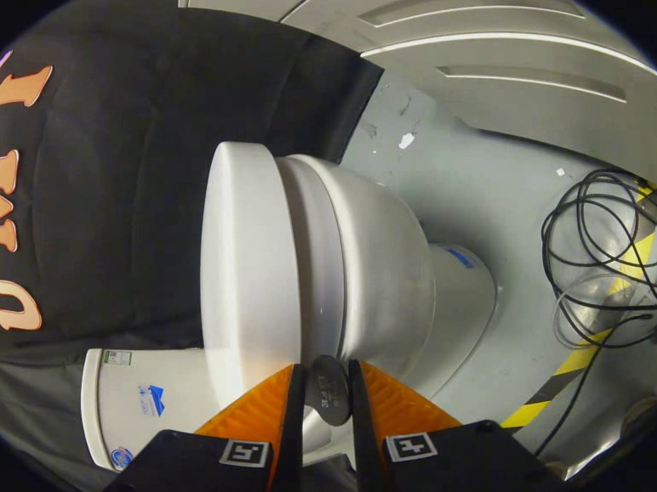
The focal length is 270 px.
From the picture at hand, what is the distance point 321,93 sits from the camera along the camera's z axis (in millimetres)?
1044

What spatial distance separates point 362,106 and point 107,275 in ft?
4.594

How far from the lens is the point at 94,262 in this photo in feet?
2.686

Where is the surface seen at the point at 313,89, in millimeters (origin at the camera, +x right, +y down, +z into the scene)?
(-60, -788, 1013)

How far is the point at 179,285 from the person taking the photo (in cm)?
113.6

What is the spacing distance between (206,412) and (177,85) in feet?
3.660

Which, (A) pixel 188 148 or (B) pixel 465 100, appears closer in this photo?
(B) pixel 465 100

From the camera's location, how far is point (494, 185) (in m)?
0.473

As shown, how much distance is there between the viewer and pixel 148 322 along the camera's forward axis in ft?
3.637

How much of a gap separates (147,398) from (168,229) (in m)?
0.823

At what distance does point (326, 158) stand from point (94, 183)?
40.61 inches

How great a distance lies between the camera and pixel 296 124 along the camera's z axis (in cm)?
107.8

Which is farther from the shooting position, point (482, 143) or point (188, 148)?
point (188, 148)

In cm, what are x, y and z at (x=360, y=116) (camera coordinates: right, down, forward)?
(13.9, -63.2, 104.0)

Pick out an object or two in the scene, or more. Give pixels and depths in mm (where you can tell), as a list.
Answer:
- tank (152,404): 338 mm
- grey floor (494,185): 476 mm
- white toilet (366,262)

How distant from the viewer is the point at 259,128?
3.274 feet

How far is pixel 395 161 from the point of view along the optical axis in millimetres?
759

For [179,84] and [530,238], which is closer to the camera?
[530,238]
